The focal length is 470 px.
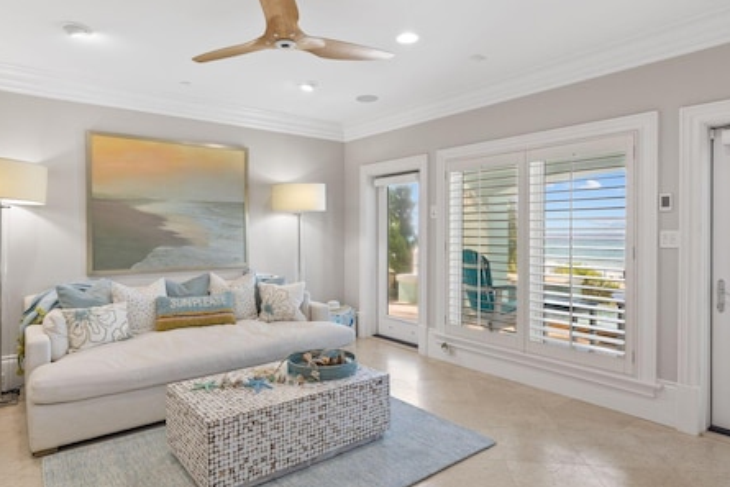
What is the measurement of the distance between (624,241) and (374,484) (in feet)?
7.92

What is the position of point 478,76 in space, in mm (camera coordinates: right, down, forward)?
(956, -1423, 4012)

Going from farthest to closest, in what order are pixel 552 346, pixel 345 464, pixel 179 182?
pixel 179 182, pixel 552 346, pixel 345 464

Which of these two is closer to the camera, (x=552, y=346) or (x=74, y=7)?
(x=74, y=7)

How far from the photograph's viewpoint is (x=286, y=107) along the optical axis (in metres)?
4.98

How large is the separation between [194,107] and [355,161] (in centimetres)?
198

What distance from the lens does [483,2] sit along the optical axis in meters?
2.75

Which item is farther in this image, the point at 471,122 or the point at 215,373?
the point at 471,122

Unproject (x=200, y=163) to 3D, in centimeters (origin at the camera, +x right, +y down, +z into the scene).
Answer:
(-167, -82, 469)

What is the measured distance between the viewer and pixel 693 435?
3.07 meters

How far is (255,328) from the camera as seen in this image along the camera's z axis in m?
3.95

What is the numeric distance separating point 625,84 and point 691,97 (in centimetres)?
44

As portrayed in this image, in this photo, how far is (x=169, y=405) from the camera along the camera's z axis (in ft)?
8.66

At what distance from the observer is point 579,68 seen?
3.61 metres

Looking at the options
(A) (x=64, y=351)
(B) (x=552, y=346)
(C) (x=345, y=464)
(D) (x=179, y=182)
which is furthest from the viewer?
(D) (x=179, y=182)

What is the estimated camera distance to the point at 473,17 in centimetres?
293

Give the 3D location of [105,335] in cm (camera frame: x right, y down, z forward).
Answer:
(-192, 68, 339)

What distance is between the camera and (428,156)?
4838 mm

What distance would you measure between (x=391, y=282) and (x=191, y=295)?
2463 millimetres

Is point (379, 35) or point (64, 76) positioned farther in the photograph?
point (64, 76)

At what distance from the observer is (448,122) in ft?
15.3

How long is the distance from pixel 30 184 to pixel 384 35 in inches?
110

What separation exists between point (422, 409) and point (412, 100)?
2955mm
